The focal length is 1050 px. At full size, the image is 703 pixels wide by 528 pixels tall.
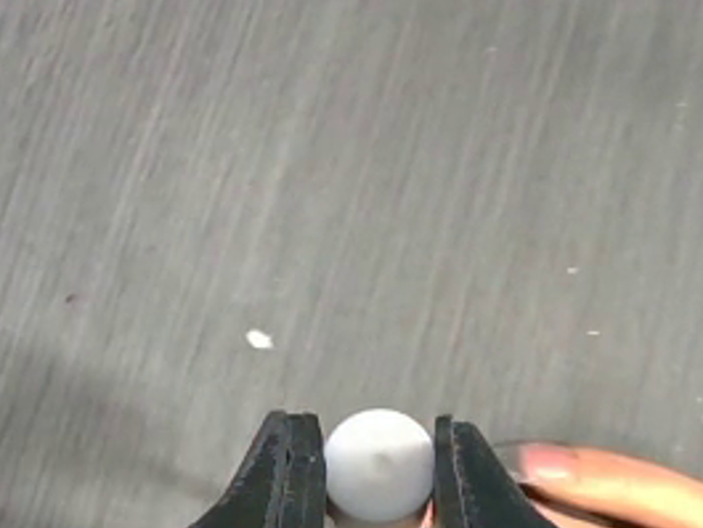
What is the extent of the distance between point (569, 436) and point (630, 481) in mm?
21

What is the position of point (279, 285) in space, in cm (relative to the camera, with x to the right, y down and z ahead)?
(-1.5, 0.5, 22.9)

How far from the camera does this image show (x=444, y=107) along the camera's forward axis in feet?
0.85

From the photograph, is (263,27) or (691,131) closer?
(263,27)

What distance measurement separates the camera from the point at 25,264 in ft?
0.65

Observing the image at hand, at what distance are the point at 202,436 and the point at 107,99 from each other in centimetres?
7.1

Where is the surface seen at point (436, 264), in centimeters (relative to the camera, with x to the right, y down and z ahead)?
(2.1, 0.0, 25.4)

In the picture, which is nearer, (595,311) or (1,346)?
(1,346)

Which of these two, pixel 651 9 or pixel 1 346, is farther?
pixel 651 9

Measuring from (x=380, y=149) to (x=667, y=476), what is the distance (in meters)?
0.11

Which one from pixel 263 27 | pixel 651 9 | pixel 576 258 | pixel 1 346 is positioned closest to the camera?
pixel 1 346

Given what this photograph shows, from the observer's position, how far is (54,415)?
0.20 meters

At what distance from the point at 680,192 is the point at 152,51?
167 mm

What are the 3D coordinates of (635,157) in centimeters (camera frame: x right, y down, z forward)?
(8.1, -3.0, 29.7)

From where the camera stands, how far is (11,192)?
0.20 meters

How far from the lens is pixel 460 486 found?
11.1cm

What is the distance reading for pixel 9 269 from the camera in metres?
0.20

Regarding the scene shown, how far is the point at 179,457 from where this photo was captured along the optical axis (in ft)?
0.70

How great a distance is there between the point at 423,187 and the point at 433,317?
31mm

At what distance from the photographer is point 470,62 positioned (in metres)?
0.26

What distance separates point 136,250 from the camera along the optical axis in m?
0.21

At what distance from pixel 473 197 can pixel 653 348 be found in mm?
78

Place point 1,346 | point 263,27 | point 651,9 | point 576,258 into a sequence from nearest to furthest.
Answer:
point 1,346 → point 263,27 → point 576,258 → point 651,9
